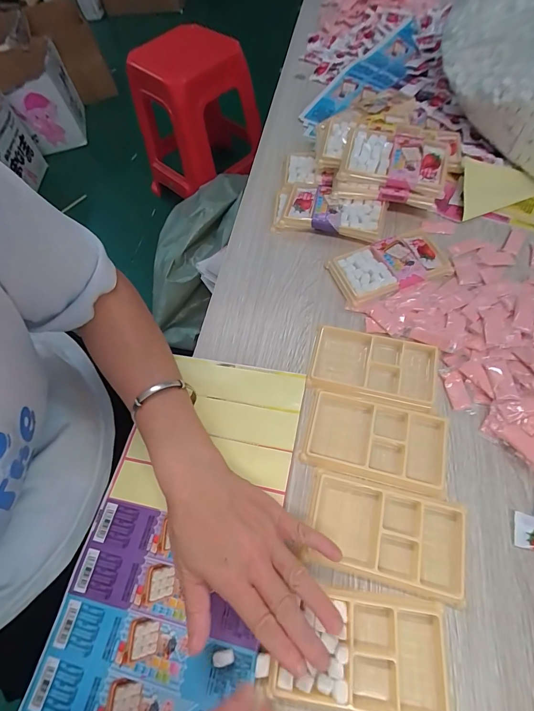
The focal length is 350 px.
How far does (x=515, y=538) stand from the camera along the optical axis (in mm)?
309

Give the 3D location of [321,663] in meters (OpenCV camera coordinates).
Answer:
(0.039, 0.222, 0.254)

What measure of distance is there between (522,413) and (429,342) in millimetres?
109

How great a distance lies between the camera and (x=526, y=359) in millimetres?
366

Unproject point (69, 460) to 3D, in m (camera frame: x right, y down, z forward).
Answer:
(-0.184, 0.098, 0.330)

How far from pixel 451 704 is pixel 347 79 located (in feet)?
2.897

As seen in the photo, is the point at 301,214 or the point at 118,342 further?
the point at 301,214

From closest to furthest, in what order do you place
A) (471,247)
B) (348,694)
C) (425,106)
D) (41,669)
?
(348,694) → (41,669) → (471,247) → (425,106)

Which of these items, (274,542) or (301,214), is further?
(301,214)

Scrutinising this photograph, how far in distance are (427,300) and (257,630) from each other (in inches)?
14.57

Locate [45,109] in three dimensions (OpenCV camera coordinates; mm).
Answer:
(-1105, -1231, 1761)

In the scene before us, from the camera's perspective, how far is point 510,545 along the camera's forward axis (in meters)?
0.308

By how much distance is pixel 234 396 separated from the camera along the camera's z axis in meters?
0.384

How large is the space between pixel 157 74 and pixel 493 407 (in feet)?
4.558

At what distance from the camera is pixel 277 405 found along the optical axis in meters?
0.374

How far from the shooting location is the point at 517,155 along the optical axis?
52.0cm

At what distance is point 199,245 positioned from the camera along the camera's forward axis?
1154 millimetres

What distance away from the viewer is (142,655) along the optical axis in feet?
0.936

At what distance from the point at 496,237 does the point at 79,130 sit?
85.40 inches

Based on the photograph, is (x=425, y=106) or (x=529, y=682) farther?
(x=425, y=106)

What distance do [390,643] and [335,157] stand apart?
57.0cm

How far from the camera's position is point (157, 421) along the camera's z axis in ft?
0.957

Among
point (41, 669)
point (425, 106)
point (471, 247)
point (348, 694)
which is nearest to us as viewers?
point (348, 694)
